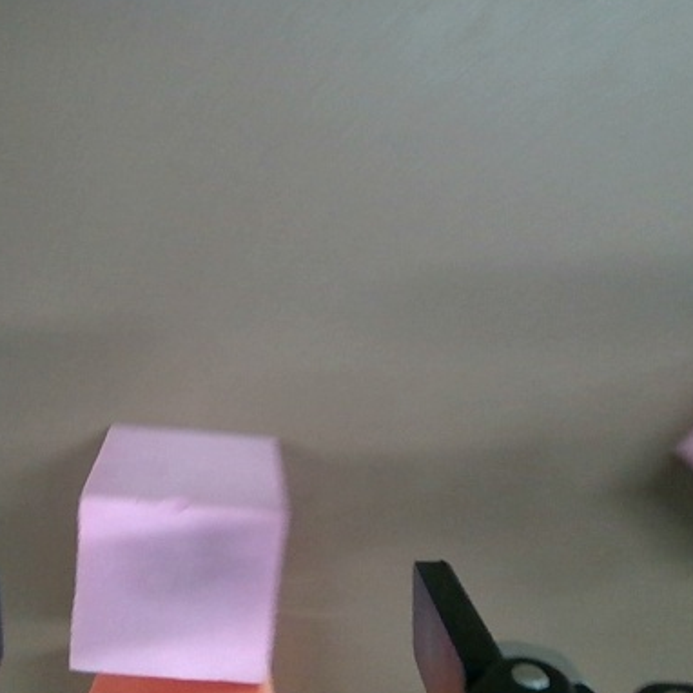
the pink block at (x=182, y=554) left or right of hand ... left
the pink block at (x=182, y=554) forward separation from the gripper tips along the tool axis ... 1.4 in
